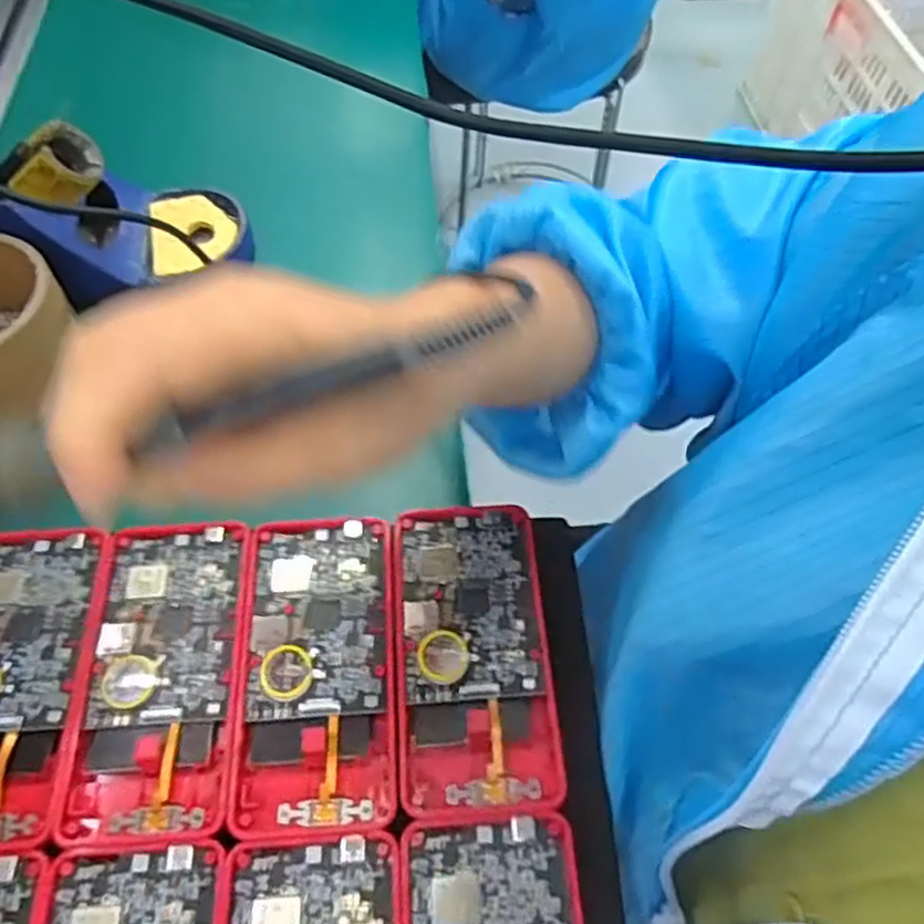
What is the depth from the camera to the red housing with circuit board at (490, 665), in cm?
32.0
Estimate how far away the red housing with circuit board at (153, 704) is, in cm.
31.4
